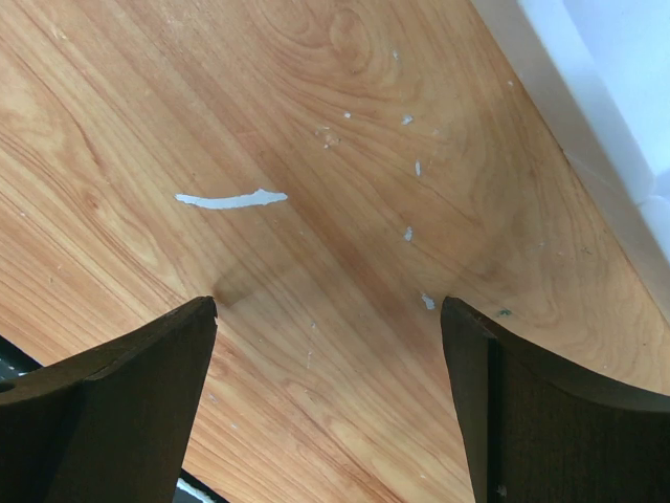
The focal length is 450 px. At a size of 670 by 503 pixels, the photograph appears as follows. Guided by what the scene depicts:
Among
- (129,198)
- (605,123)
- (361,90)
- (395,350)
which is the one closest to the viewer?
(605,123)

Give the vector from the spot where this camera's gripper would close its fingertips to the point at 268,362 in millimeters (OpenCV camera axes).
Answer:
(-22, 22, 18)

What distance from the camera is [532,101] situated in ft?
0.372

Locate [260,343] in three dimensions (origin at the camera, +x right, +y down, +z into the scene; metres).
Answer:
(-0.027, 0.033, 0.164)

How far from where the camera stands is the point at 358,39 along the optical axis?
113mm

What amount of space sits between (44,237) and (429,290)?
128 mm

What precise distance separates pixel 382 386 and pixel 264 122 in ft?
0.342

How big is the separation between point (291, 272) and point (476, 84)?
79 millimetres

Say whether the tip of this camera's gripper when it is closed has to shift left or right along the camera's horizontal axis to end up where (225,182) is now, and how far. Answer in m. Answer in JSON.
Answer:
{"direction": "left", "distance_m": 0.030}

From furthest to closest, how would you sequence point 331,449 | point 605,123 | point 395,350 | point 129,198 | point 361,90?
1. point 331,449
2. point 395,350
3. point 129,198
4. point 361,90
5. point 605,123

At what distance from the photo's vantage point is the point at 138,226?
144 millimetres

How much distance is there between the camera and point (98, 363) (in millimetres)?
90

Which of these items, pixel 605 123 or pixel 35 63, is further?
pixel 35 63

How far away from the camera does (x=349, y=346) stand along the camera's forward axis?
0.529ft

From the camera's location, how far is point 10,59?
0.401ft

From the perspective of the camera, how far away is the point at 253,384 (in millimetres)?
173

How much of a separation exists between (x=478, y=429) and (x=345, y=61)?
0.324ft

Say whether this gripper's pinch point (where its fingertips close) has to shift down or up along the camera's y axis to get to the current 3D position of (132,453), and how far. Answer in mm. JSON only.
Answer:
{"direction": "down", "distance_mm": 23}

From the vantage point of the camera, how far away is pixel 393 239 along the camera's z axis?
0.458ft

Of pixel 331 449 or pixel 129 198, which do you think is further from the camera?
pixel 331 449

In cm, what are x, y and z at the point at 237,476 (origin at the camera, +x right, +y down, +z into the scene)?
(-4.4, 10.0, 20.1)

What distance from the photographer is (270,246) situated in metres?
0.144

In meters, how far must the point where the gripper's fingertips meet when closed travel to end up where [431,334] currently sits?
0.039

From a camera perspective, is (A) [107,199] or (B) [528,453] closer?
(B) [528,453]

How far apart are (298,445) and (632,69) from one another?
0.174 m

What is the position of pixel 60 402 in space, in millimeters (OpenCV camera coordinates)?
(-43, 24, 70)
